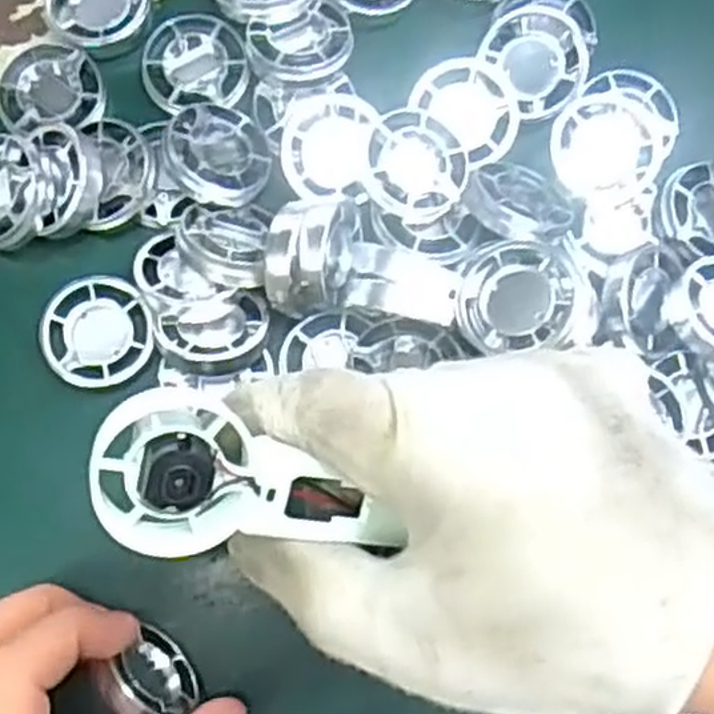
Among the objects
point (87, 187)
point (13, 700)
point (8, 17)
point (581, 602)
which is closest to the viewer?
point (581, 602)

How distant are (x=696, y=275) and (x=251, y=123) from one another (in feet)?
0.54

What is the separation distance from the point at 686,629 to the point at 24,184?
24.8 cm

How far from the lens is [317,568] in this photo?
0.736 ft

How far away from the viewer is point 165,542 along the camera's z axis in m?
0.22

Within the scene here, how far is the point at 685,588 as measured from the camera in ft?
0.69

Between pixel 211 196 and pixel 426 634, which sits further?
pixel 211 196

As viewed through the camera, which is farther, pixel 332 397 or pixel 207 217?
pixel 207 217

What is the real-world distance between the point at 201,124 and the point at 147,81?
0.03 m

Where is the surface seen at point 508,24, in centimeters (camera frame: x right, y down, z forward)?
(5.5, -12.2, 35.6)

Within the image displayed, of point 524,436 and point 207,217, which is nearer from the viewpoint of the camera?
point 524,436

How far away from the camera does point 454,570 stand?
0.21 metres

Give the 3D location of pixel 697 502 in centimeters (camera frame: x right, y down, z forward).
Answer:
(7.8, 3.4, 22.1)

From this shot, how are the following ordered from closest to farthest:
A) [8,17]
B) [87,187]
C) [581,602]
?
[581,602]
[87,187]
[8,17]

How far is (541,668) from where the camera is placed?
21.2cm

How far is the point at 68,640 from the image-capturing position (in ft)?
0.85

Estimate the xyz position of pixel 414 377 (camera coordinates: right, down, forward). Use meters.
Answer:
(0.013, 0.005, 0.217)

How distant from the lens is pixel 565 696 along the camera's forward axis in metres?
0.22

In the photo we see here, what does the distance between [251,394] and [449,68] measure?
17.3 cm

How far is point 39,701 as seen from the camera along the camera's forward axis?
24.8 centimetres

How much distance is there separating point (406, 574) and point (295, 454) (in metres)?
0.04

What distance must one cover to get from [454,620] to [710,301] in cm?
18.0

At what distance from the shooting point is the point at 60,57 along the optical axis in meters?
0.35
